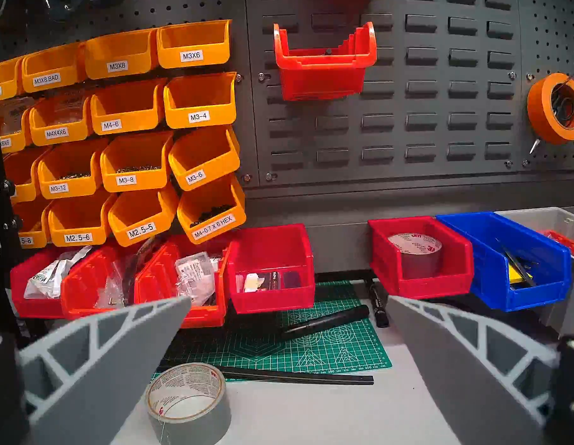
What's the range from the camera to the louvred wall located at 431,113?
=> 47.4 centimetres or so.
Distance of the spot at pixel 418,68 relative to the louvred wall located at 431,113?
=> They're about 7.3 centimetres apart.
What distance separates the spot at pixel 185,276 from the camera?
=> The spot at pixel 185,276 sits about 42.0 centimetres away.
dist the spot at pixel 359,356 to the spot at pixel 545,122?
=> Around 46.9 centimetres.
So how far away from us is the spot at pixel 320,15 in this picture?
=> 42.6 centimetres, roughly.
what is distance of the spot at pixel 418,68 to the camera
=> Approximately 45.3 centimetres.
